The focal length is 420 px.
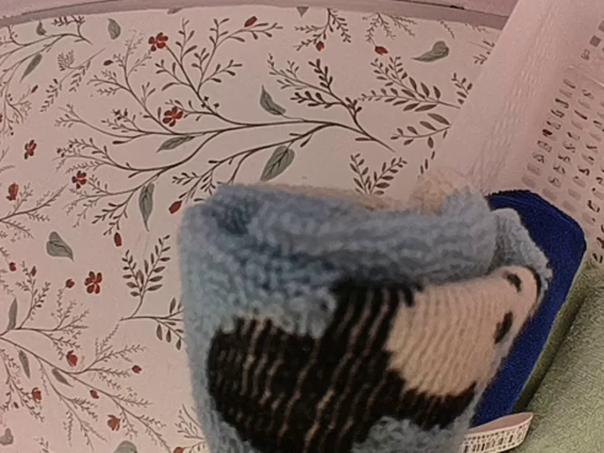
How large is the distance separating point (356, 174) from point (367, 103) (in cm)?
5.0

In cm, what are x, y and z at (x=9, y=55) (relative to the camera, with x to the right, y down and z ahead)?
(-31.4, -17.3, 34.4)

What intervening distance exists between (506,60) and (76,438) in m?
0.357

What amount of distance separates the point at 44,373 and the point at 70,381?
0.028m

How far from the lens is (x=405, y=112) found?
10.22 inches

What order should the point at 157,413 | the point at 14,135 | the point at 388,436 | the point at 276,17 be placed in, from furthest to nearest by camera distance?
the point at 14,135 > the point at 276,17 > the point at 157,413 > the point at 388,436

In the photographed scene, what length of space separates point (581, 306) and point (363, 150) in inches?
6.36

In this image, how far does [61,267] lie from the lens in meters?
0.282

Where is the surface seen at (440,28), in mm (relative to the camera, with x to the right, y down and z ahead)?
(98, -143, 268)

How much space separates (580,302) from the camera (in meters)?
0.193

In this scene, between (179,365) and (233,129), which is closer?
(179,365)

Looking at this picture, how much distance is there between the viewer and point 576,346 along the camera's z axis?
175 mm

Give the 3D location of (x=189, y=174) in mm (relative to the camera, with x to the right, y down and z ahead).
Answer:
(-77, -34, 277)

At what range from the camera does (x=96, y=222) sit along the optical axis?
0.929 feet

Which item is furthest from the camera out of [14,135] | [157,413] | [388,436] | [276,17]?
[14,135]

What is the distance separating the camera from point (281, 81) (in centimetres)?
27.9

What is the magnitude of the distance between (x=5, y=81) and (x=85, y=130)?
0.491 ft

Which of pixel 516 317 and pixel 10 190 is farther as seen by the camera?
pixel 10 190

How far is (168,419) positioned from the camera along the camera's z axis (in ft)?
0.815

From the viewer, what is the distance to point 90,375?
0.263 metres

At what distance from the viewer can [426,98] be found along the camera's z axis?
25.9 centimetres

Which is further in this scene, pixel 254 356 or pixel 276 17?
pixel 276 17

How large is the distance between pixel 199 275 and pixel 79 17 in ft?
1.302
